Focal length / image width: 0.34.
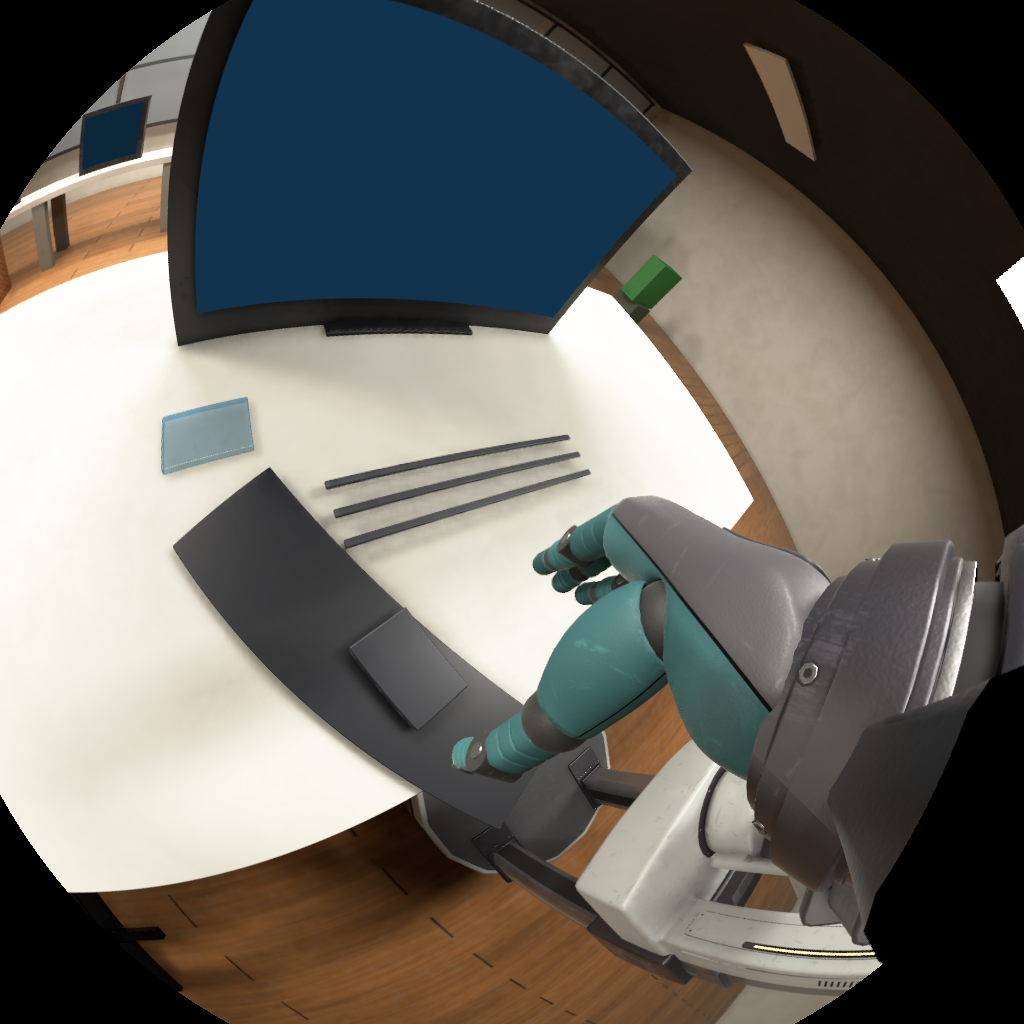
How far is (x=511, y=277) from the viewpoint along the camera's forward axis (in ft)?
1.751

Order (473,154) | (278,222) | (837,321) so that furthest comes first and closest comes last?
(837,321) → (473,154) → (278,222)

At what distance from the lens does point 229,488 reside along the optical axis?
0.296 meters

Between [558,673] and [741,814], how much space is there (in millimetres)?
455

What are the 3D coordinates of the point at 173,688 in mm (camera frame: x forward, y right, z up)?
(187, -313, -163)

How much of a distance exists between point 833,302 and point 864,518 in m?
2.666

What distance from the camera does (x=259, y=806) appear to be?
0.593ft

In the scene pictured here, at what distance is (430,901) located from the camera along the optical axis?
0.599 m

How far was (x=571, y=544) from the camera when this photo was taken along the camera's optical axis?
6.28 inches

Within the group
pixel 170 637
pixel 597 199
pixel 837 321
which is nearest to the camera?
pixel 170 637

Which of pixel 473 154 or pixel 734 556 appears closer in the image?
pixel 734 556

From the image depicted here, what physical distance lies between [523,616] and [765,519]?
3.966 m

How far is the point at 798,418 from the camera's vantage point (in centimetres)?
326.6

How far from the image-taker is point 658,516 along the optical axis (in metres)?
0.098

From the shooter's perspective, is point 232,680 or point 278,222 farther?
point 278,222

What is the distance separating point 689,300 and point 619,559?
5.371 metres

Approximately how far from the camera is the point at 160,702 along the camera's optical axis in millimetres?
173

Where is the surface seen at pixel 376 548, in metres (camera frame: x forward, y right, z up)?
(0.363, -0.147, -0.040)

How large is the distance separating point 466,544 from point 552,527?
0.141 m

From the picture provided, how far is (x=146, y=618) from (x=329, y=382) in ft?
1.216

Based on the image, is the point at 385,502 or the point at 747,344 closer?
the point at 385,502

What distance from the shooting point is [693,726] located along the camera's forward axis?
0.054m

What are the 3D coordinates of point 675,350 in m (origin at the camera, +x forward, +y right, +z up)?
(4.102, 2.227, 2.199)
